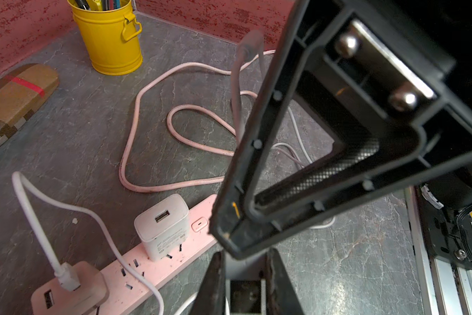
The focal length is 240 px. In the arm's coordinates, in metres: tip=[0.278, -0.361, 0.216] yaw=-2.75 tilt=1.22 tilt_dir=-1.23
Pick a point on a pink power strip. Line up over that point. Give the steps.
Pink power strip: pixel (128, 292)
Going straight down, the gripper lands at: (244, 261)
Error right in the image ≈ -0.092 m
Error up in the image ≈ 0.019 m (measured in the arm's xy plane; from this camera angle, the point appears below the landing spot)
Image right, in the arm's axes = (cos(yaw), sin(yaw)) = (cos(-2.75), sin(-2.75)) = (-0.924, -0.382)
Image up, in the arm's axes = (-sin(yaw), cos(yaw)) = (0.382, -0.924)
Move = error right × image right + error up × image up = -0.092 × (-0.924, -0.382) + 0.019 × (0.382, -0.924) = (0.092, 0.018) m
Target = tip + move = (0.278, -0.361) + (0.092, 0.018) = (0.370, -0.343) m
Length of the move = √(0.092² + 0.018²) = 0.094 m
Lined up to begin with (within 0.02 m)? 0.094 ≥ 0.02, so no
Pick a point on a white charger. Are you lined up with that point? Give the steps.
White charger: pixel (161, 224)
Going straight down, the gripper lands at: (244, 261)
Error right in the image ≈ -0.062 m
Error up in the image ≈ 0.058 m
Image right, in the arm's axes = (cos(yaw), sin(yaw)) = (cos(-2.75), sin(-2.75)) = (-0.924, -0.382)
Image up, in the arm's axes = (-sin(yaw), cos(yaw)) = (0.382, -0.924)
Move = error right × image right + error up × image up = -0.062 × (-0.924, -0.382) + 0.058 × (0.382, -0.924) = (0.079, -0.030) m
Target = tip + move = (0.278, -0.361) + (0.079, -0.030) = (0.357, -0.391) m
Length of the move = √(0.079² + (-0.030)²) = 0.085 m
Lined up (within 0.02 m)? 0.085 ≥ 0.02, so no
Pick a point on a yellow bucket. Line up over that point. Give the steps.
Yellow bucket: pixel (110, 29)
Going straight down, the gripper lands at: (244, 261)
Error right in the image ≈ -0.208 m
Error up in the image ≈ 0.348 m
Image right, in the arm's axes = (cos(yaw), sin(yaw)) = (cos(-2.75), sin(-2.75)) = (-0.924, -0.382)
Image up, in the arm's axes = (-sin(yaw), cos(yaw)) = (0.382, -0.924)
Move = error right × image right + error up × image up = -0.208 × (-0.924, -0.382) + 0.348 × (0.382, -0.924) = (0.325, -0.242) m
Target = tip + move = (0.278, -0.361) + (0.325, -0.242) = (0.603, -0.603) m
Length of the move = √(0.325² + (-0.242)²) = 0.405 m
Lined up to begin with (within 0.02 m)? 0.405 ≥ 0.02, so no
